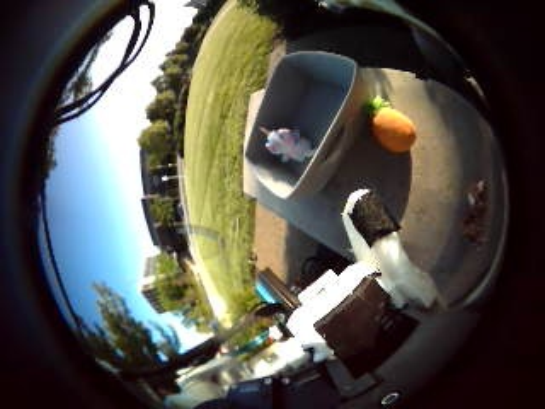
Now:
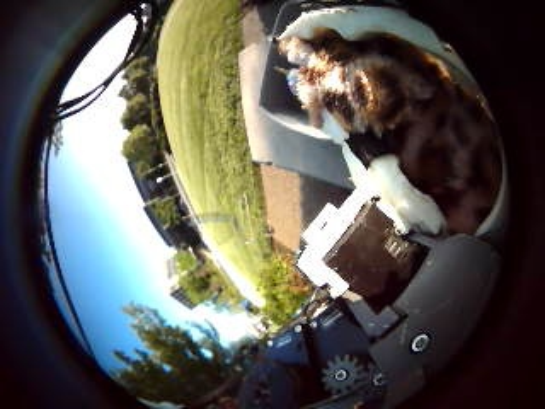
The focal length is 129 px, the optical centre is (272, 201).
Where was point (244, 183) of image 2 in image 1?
[239, 207]
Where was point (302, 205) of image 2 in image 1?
[286, 241]
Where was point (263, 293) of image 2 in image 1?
[232, 317]
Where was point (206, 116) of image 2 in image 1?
[222, 136]
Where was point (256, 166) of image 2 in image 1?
hidden
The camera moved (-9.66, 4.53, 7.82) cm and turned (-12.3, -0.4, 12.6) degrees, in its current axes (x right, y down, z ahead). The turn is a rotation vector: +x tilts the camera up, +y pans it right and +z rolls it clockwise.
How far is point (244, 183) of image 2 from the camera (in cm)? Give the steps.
Same point in image 1: (239, 207)
Lens distortion: small
Without the rotation = (239, 207) rotated by (12.3, 0.4, -12.6) degrees = (239, 186)
Disparity in x = 239 - 244 = -5 px, too small to triangulate
Estimated depth: about 198.9 cm
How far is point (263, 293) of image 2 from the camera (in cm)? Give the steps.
Same point in image 1: (232, 317)
Lens distortion: too large to triangulate
Estimated depth: about 174.8 cm
